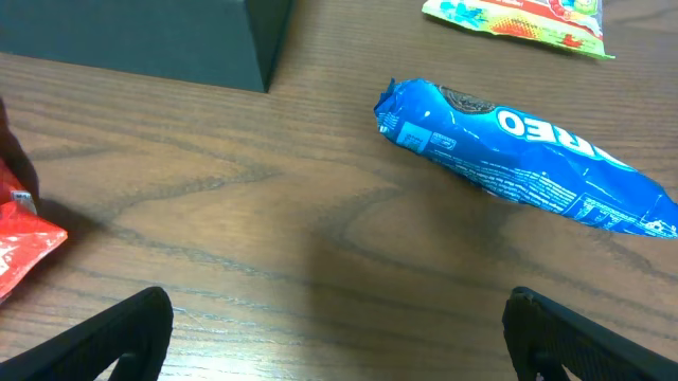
Input: how far should the hand go to the side and up or down to be in front of the blue Oreo packet at (525, 159)
Answer in a sentence.
Output: Slide 10.6 centimeters right and 0.7 centimeters up.
Input: Would moving the gripper 20 centimeters in its pointing direction leave it still before the red packet at (32, 237)? Reply YES or NO.
Output: NO
Input: Quick one: lateral offset from the jaws to the red packet at (32, 237)? Tell me briefly.
Output: About 15.3 centimeters left.
Input: Work out how far the blue Oreo packet at (525, 159) is from the camera's viewpoint. Tell me briefly.
Output: Close to 19.1 centimeters.
